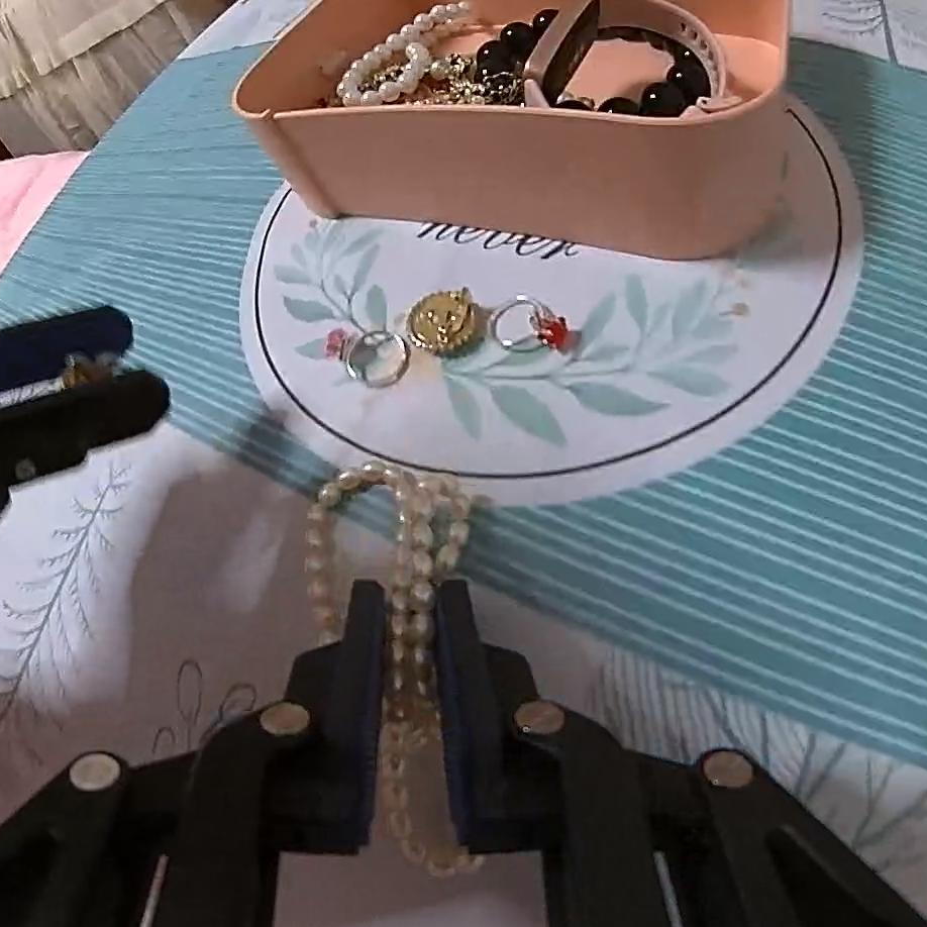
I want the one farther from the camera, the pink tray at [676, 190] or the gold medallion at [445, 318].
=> gold medallion
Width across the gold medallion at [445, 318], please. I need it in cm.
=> 1.9
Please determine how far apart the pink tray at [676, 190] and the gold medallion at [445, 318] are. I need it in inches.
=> 2.7
